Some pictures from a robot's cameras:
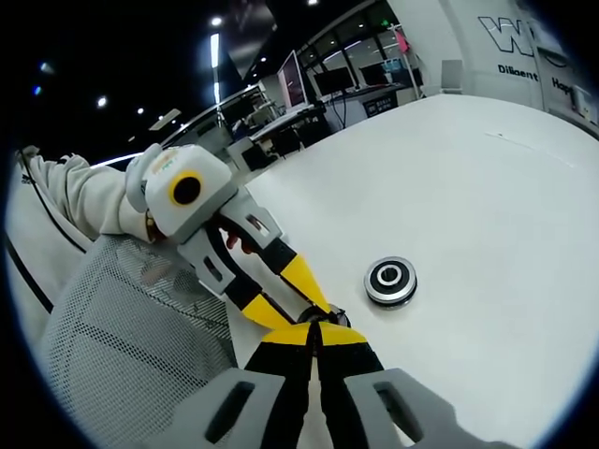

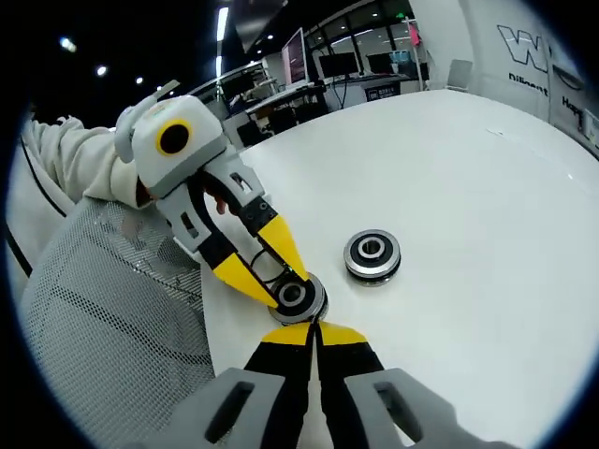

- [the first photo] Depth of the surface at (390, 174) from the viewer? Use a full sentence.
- Seen from the camera, the surface at (390, 174) lies at a depth of 282 mm.
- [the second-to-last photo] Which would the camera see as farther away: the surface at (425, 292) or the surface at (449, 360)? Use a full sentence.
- When the surface at (425, 292) and the surface at (449, 360) are compared by camera distance, the farther is the surface at (425, 292).
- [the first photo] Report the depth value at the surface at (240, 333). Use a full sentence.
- Relative to the camera, the surface at (240, 333) sits at a depth of 177 mm.
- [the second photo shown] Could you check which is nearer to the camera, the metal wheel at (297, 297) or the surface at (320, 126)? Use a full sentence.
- In the comparison between the metal wheel at (297, 297) and the surface at (320, 126), the closer to the camera is the metal wheel at (297, 297).
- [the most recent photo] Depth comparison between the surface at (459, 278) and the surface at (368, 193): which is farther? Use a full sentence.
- Ranking the surface at (459, 278) and the surface at (368, 193) by depth, the farther comes out as the surface at (368, 193).
